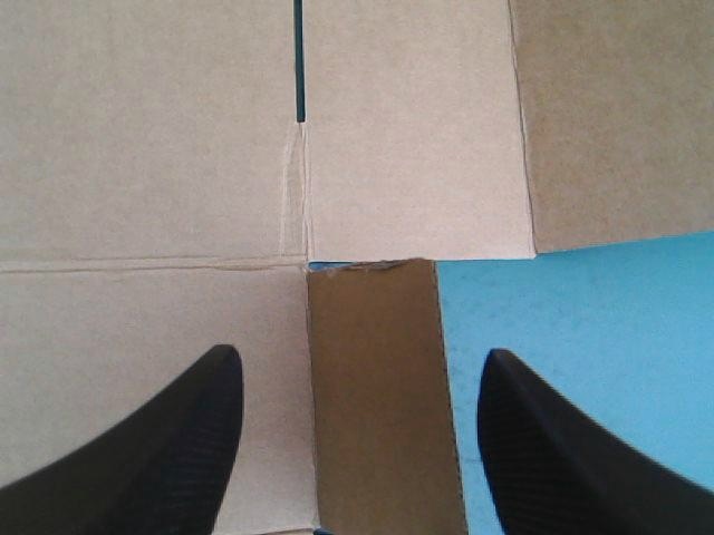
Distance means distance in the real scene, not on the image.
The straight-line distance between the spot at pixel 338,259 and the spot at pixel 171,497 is 15.1 centimeters.
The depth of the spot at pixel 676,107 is 20.9 centimeters.
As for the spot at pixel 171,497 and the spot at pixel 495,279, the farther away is the spot at pixel 495,279.
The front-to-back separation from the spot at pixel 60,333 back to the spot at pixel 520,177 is 5.6 centimeters.
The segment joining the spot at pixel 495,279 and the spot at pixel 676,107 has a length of 9.5 centimeters.
